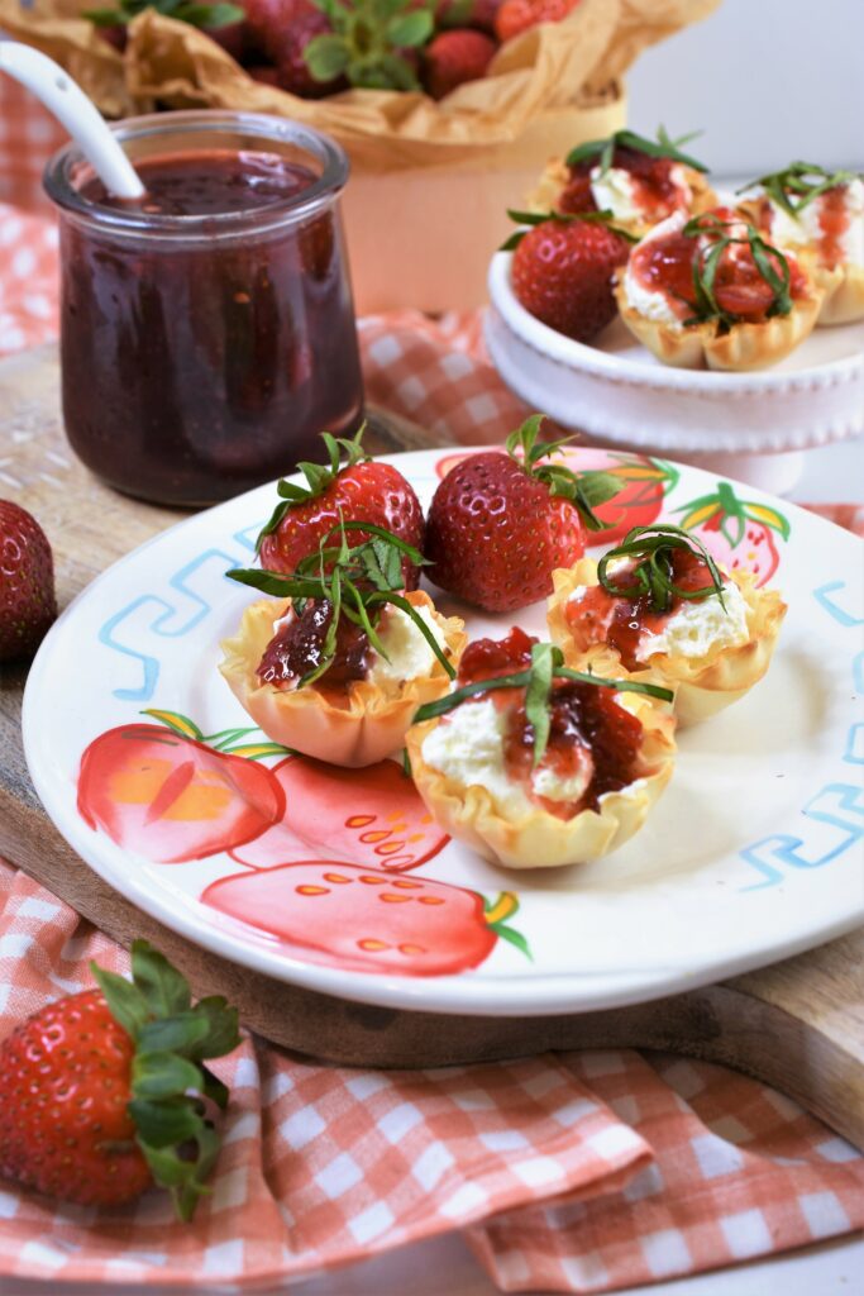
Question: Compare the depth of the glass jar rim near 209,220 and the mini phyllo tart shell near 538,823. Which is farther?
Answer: The glass jar rim is deeper.

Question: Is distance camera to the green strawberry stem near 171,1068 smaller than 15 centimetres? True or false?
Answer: false

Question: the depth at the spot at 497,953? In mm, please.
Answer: Approximately 358 millimetres.

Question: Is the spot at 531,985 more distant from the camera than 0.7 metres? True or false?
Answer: false

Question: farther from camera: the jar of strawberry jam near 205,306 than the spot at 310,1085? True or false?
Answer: true

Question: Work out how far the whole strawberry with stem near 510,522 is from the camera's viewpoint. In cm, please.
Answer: It's 43.2 centimetres away.

